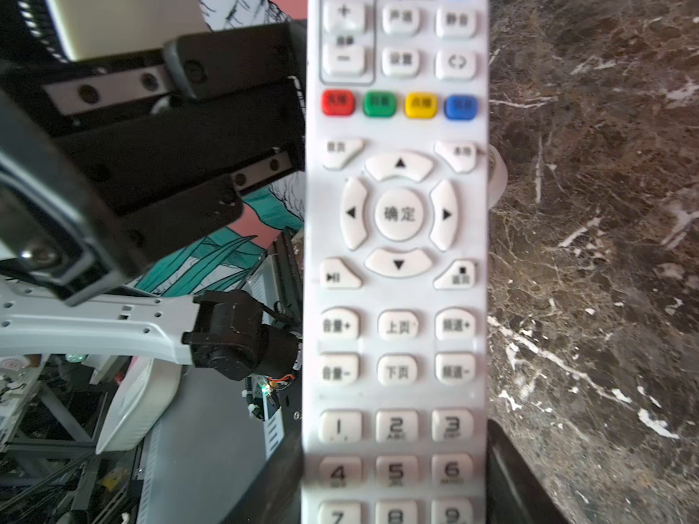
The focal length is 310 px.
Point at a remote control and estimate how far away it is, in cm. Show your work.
Location: (397, 135)
Edges: (305, 251), (486, 252)
Apparent size = √((486 − 305)² + (252 − 251)²) = 181 px
Physical size ≈ 4.6 cm
Depth = focal length × physical size / apparent size = 310 × 4.6 / 181 = 7.9 cm
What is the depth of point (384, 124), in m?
0.08
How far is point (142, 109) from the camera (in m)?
0.12
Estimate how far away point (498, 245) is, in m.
0.33
